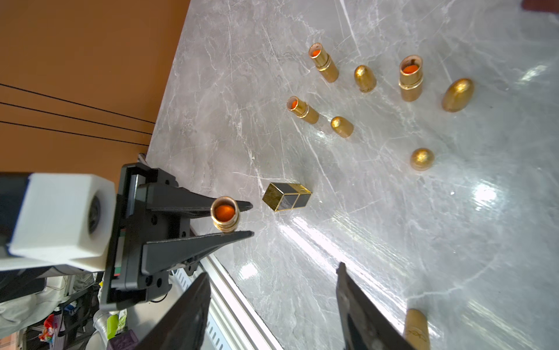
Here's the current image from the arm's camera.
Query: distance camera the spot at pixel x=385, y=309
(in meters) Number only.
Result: 0.214
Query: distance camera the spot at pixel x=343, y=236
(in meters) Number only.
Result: 0.244
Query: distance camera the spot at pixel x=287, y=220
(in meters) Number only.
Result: 0.293
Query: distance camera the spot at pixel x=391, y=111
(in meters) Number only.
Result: 0.224
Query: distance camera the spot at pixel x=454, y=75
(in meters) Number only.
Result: 0.194
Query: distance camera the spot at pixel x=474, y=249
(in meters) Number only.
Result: 0.177
